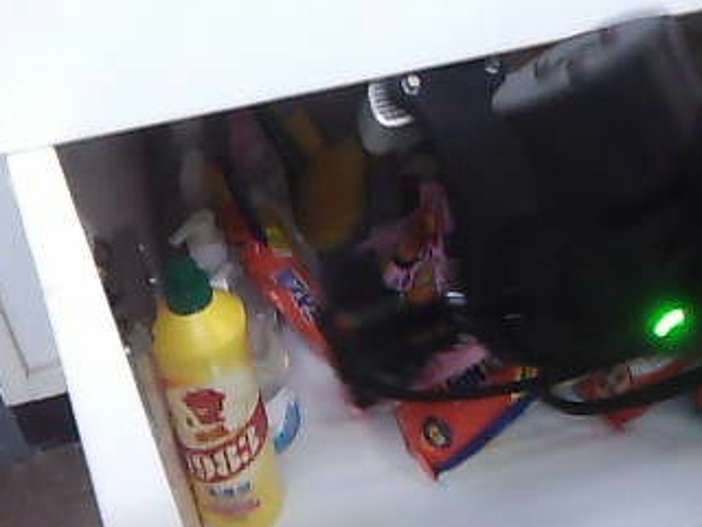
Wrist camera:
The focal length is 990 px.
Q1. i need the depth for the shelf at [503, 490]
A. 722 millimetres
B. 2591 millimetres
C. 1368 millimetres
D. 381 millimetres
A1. A

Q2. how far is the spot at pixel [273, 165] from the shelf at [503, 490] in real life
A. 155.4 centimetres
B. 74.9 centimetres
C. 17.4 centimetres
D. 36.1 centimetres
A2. D

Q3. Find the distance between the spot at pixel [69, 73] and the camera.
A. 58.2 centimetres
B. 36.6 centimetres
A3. B

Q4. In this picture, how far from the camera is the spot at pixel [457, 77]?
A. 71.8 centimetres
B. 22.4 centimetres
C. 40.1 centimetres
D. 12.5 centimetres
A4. C

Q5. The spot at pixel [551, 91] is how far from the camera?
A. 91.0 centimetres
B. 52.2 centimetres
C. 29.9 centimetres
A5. C

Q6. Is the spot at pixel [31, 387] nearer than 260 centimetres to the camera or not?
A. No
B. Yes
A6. B

